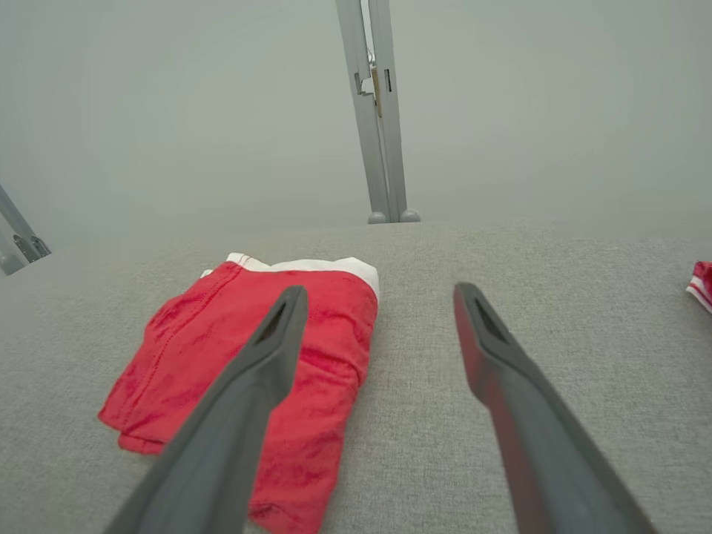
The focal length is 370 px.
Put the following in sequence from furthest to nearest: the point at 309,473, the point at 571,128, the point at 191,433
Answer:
1. the point at 571,128
2. the point at 309,473
3. the point at 191,433

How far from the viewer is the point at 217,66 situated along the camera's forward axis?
0.671 meters

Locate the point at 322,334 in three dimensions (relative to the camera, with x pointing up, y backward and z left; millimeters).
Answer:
(-43, -235, 21)

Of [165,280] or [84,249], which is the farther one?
[84,249]

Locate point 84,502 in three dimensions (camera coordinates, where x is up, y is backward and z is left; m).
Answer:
(-0.144, -0.221, 0.167)

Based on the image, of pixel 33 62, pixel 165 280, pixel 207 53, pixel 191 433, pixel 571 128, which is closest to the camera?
pixel 191 433

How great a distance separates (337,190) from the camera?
76.5 cm

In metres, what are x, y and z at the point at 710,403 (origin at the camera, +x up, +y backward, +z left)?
(-0.080, -0.201, -0.207)

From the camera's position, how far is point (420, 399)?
0.773 feet

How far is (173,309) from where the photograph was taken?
0.270 meters

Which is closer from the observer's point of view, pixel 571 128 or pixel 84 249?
pixel 84 249

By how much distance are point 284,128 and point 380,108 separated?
19.3 cm

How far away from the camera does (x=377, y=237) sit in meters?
0.426

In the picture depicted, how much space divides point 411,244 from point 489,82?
0.376 meters

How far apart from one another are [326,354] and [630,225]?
13.81 inches

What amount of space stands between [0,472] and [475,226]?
462 mm

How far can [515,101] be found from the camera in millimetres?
600

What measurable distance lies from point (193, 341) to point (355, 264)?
12.5 cm

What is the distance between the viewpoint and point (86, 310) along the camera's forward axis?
389 mm

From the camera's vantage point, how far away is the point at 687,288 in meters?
0.266

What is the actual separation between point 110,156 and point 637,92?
1.044m

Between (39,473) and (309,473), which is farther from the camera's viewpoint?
(39,473)

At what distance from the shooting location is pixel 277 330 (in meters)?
0.093
